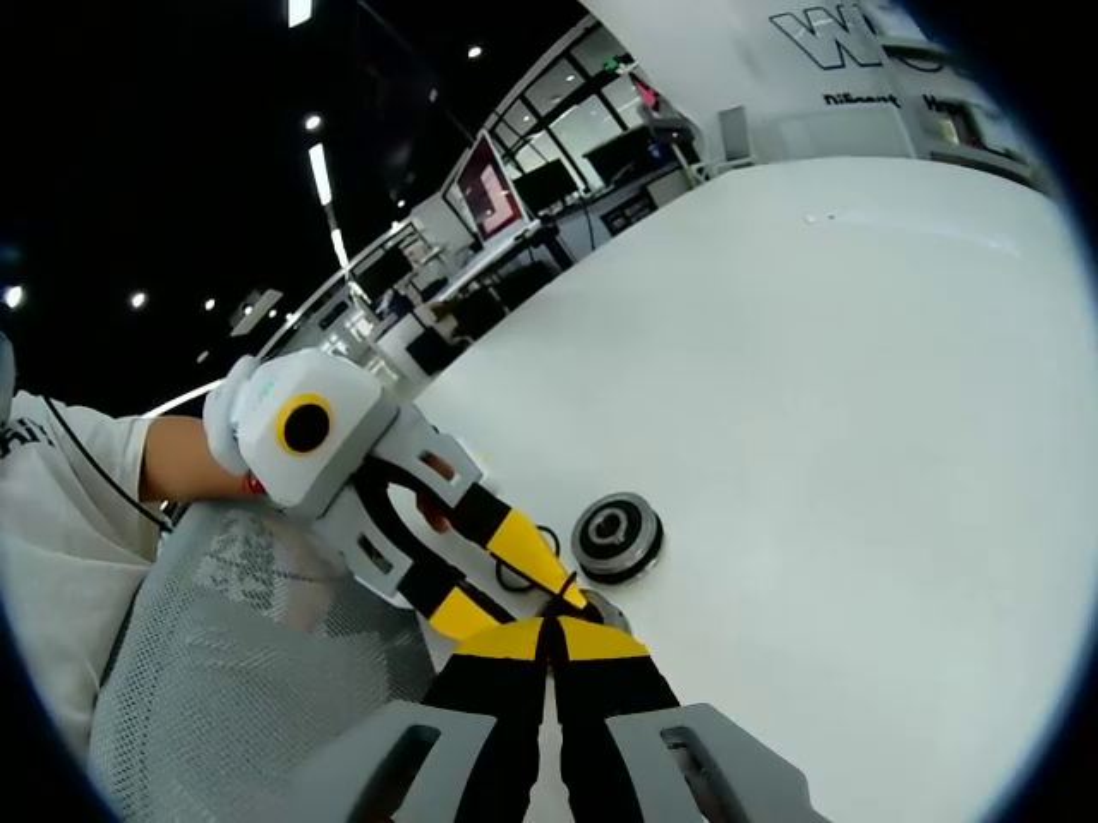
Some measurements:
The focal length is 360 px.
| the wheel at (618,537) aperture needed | 4 cm. |
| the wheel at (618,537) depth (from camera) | 15 cm. |
